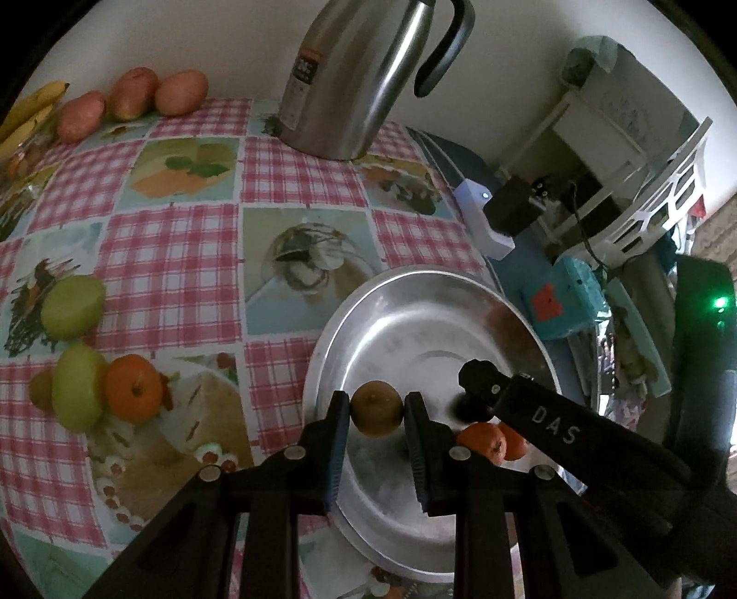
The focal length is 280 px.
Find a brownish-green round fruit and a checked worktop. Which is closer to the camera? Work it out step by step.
Brownish-green round fruit: at (377, 408), depth ~ 11.9 cm
Checked worktop: at (184, 258), depth ~ 16.8 cm
Comparison: 11.9 < 16.8
Answer: brownish-green round fruit
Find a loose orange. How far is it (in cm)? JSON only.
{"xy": [133, 387], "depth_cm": 10.3}
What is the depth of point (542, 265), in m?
0.391
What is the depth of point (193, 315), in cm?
15.8
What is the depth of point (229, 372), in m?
0.155
